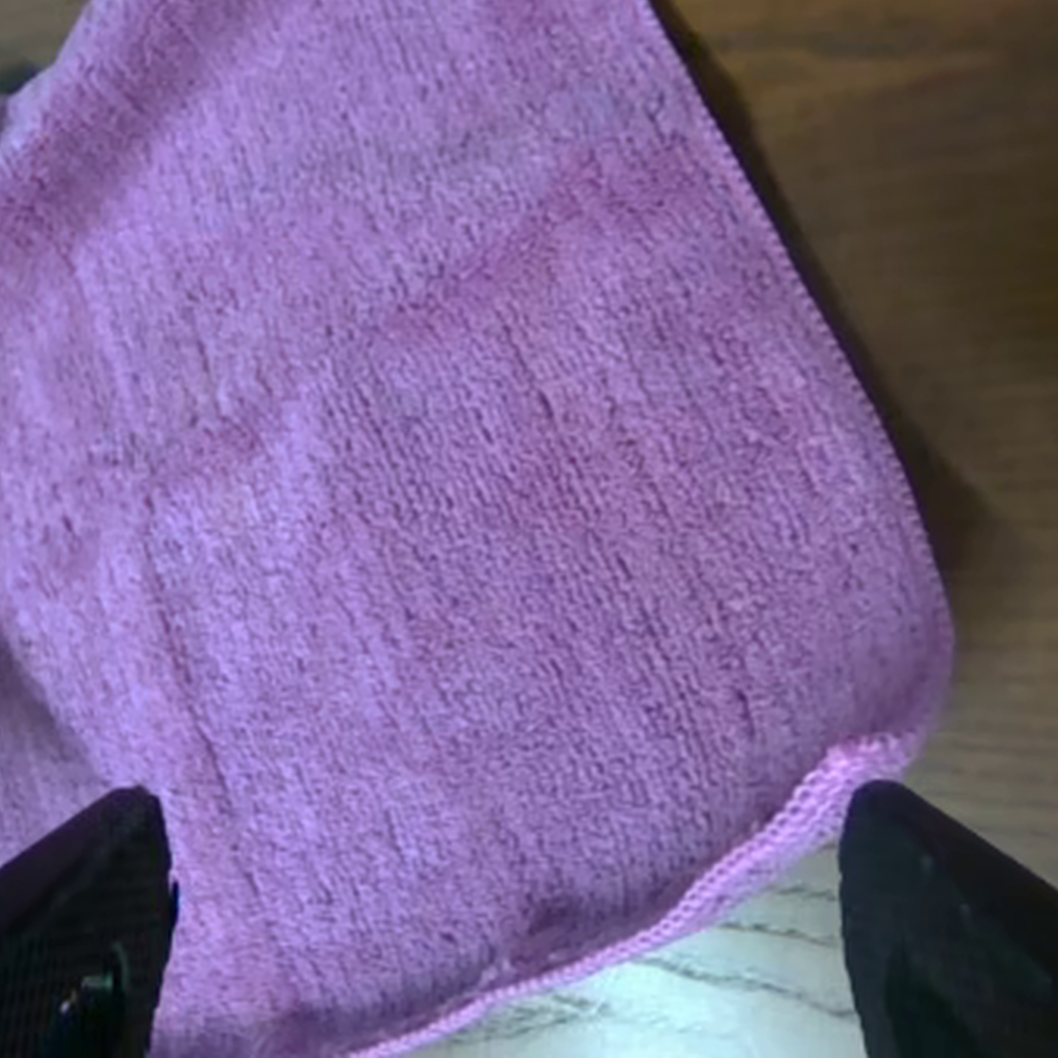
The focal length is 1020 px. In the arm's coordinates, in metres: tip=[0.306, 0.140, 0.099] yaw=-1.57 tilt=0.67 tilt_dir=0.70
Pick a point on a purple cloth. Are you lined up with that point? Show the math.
Purple cloth: at (370, 530)
Going straight down, the gripper lands at: (750, 715)
Offset right in the picture: about -0.085 m
Offset up in the picture: about 0.034 m
Picture right, in the arm's axes = (cos(yaw), sin(yaw)) = (cos(-1.57), sin(-1.57)) = (0.001, -1.000)
Picture up, in the arm's axes = (-sin(yaw), cos(yaw)) = (1.000, 0.001)
Move = offset right * picture right + offset up * picture up = -0.085 * (0.001, -1.000) + 0.034 * (1.000, 0.001) = (0.034, 0.085) m
Target = tip + move = (0.306, 0.140) + (0.034, 0.085) = (0.340, 0.225) m
Distance to move = sqrt(0.034^2 + 0.085^2) = 0.092 m
Lined up (within 0.02 m)? 0.092 >= 0.02, so no
